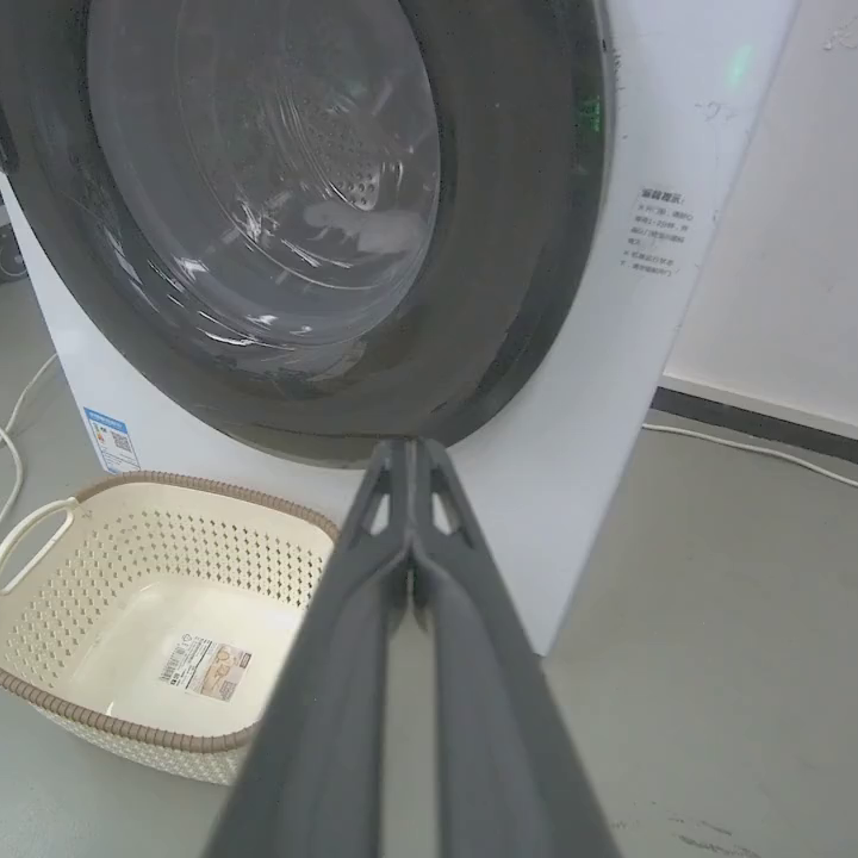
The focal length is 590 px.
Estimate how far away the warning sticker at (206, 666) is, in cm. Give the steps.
Actual span ≈ 8.0 cm
Edges: (169, 655), (241, 678)
Span in pixels = sqrt((241 - 169)^2 + (678 - 655)^2) = 76 px
Depth = focal length * actual span / span in pixels = 590 * 8.0 / 76 = 62.1 cm
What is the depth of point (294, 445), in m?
0.498
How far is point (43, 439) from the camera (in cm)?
87.4
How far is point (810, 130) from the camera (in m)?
0.680
